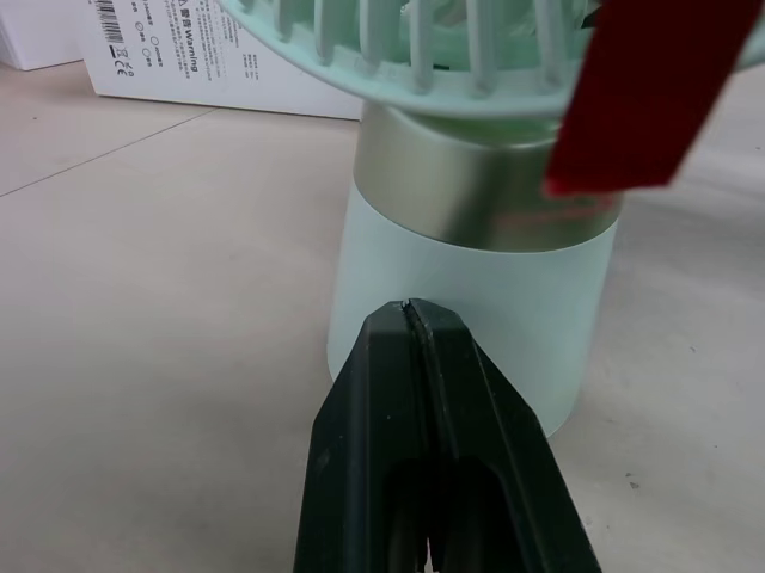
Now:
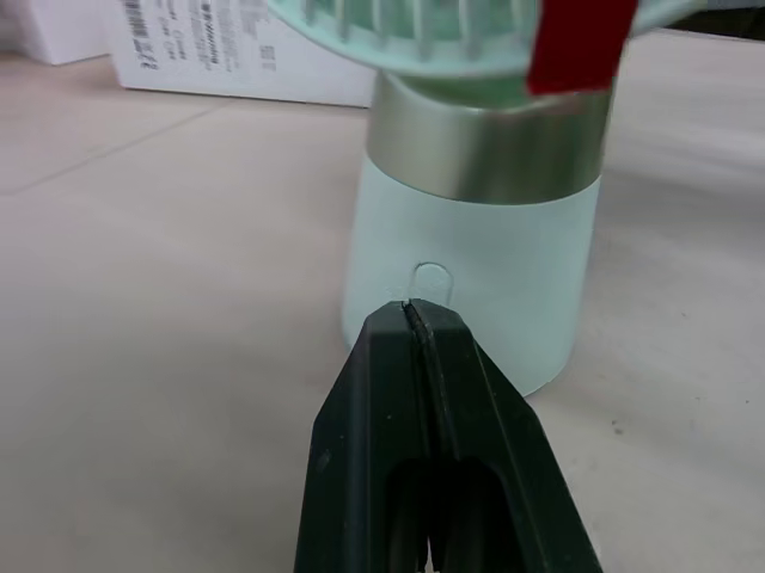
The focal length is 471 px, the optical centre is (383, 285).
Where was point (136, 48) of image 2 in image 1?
[112, 54]
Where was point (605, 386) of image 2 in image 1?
[615, 432]
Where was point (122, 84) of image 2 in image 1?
[96, 91]
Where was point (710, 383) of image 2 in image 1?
[726, 428]
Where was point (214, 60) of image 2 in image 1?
[194, 68]
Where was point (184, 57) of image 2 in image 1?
[162, 65]
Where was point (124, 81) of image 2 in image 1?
[98, 88]
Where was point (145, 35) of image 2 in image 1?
[121, 40]
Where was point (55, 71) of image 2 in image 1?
[25, 76]
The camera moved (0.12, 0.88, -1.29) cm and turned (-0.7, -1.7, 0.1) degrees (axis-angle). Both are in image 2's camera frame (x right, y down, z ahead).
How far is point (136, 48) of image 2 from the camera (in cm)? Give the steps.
Same point in image 1: (112, 54)
Lens distortion: small
Without the rotation = (112, 54) rotated by (0.7, 1.7, -0.1) degrees = (128, 51)
Disparity in x = 128 - 136 = -8 px, too small to triangulate
Depth ≈ 31.2 cm
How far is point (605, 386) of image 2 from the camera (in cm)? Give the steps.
Same point in image 1: (615, 432)
Lens distortion: small
Without the rotation = (615, 432) rotated by (0.7, 1.7, -0.1) degrees = (632, 427)
Disparity in y = 427 - 386 = 41 px
Pixels from centre = 427 - 285 = 142 px
Depth = (focal length · move down - pixels from centre · move ahead) / disparity = (471 · 0.88 - 142 · (-1.29)) / 41 = (414.48 - (-183.18)) / 41 = 597.66 / 41 = 14.6 cm
